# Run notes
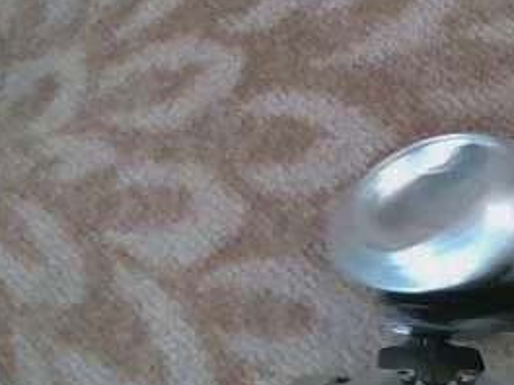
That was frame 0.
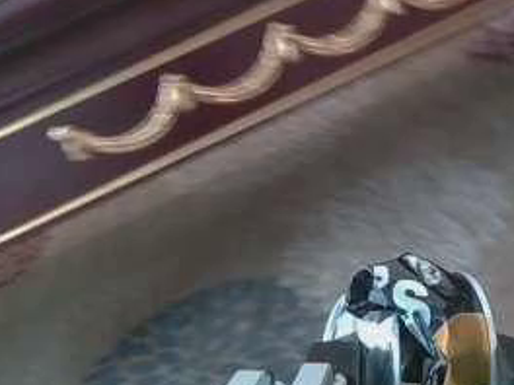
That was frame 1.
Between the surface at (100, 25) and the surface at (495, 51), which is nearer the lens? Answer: The surface at (100, 25) sits closer.
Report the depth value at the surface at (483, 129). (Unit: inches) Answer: The surface at (483, 129) sits about 46.0 inches away.
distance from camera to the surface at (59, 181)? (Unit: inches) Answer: Roughly 29.5 inches.
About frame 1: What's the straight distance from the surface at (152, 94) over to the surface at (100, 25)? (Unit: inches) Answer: That's roughly 3.0 inches.
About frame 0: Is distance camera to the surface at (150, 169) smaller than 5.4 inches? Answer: nope
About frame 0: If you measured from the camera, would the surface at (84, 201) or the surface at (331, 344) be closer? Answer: The surface at (331, 344) is in front.
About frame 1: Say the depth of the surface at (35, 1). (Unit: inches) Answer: It's about 25.6 inches away.
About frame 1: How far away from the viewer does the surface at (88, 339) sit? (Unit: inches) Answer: It's roughly 46.3 inches from the lens.
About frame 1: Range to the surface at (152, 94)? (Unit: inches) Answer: Estimated at 28.5 inches.
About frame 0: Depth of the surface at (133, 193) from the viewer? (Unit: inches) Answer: 10.7 inches from the camera.
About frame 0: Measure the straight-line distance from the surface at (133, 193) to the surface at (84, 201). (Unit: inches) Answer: I'd say 0.7 inches.
